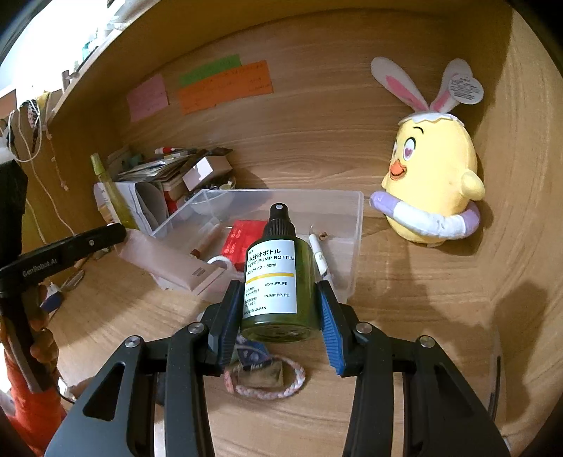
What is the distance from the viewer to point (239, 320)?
94 millimetres

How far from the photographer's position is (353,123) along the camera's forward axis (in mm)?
312

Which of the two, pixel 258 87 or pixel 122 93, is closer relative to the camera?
pixel 258 87

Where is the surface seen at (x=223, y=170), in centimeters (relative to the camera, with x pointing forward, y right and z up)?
(39.7, -10.5, 12.1)

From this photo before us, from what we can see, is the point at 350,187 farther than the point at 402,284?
Yes

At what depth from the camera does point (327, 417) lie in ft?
0.42

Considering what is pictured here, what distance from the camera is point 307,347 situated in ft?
0.61

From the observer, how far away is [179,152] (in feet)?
1.32

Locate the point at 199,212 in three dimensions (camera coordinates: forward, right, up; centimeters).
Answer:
(34.3, -13.0, 3.4)

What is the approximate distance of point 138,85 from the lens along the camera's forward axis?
1.147 feet

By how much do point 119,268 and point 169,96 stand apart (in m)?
0.38

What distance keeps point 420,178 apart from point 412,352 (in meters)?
0.21

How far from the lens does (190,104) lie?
1.194ft

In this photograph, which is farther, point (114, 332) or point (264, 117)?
point (264, 117)

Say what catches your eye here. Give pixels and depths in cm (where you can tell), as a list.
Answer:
- pink-and-white braided bracelet [264, 383]
- green pump bottle [278, 281]: 9.8 cm

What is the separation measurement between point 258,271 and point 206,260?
23.6 cm

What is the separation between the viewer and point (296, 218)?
316 mm

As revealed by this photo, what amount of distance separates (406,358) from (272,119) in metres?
0.39
